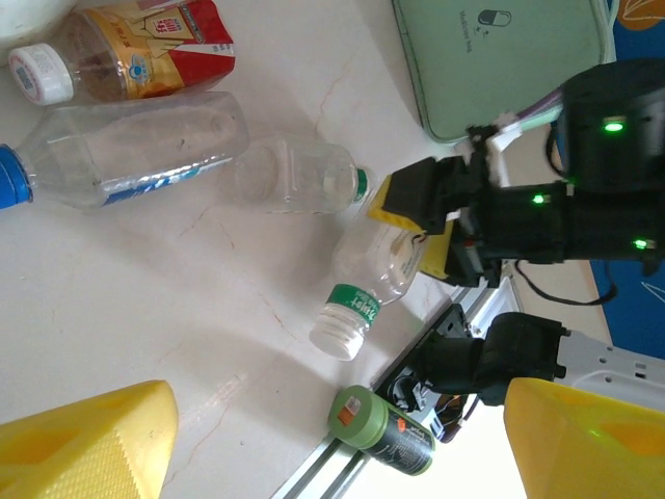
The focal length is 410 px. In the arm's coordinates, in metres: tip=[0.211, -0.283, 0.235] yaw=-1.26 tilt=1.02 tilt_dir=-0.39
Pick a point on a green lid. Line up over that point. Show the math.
Green lid: at (379, 428)
Where the gripper would land: (77, 377)
Offset right in the picture ≈ 0.225 m
Offset up in the picture ≈ -0.050 m
Picture right, in the arm's axes = (cos(yaw), sin(yaw)) = (cos(-1.26), sin(-1.26)) = (0.306, -0.952)
Picture up, in the arm's axes = (-sin(yaw), cos(yaw)) = (0.952, 0.306)
Move = offset right * picture right + offset up * picture up = 0.225 * (0.306, -0.952) + (-0.050) * (0.952, 0.306) = (0.021, -0.230) m
Target = tip + move = (0.211, -0.283) + (0.021, -0.230) = (0.232, -0.513) m
Distance to move = sqrt(0.021^2 + (-0.230)^2) = 0.231 m
Lined up to begin with (within 0.02 m)? 0.231 >= 0.02, so no
